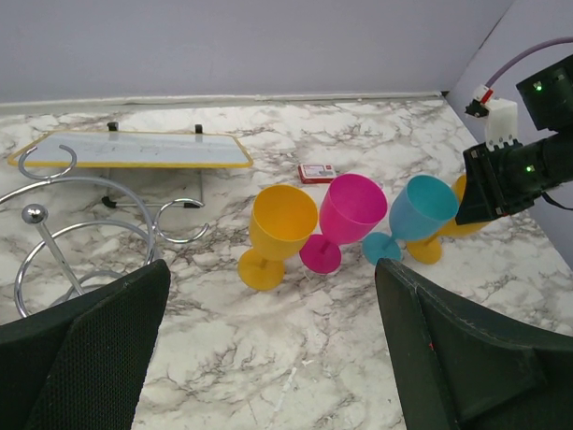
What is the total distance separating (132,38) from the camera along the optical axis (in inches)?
24.82

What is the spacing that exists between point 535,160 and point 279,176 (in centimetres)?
41.0

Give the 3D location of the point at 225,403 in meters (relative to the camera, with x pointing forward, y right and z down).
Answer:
(0.464, -0.078, 0.242)

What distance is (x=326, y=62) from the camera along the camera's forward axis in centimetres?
80.6

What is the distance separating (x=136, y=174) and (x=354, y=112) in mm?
509

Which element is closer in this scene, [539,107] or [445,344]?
[445,344]

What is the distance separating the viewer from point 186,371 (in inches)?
18.69

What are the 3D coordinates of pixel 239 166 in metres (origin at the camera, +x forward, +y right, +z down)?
(0.504, -0.064, -0.066)

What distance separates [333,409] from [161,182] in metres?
0.444

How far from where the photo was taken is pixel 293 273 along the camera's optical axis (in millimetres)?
590

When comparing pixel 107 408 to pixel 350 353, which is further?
pixel 350 353

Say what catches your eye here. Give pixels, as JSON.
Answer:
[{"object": "chrome wine glass rack", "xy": [53, 237]}]

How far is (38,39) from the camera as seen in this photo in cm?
58.6

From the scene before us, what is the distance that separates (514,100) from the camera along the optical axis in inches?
33.96

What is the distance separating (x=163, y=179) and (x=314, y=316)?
0.341 metres

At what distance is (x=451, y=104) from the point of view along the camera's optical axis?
103.6 cm

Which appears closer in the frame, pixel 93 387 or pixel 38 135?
pixel 93 387

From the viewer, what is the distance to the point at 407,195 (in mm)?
511
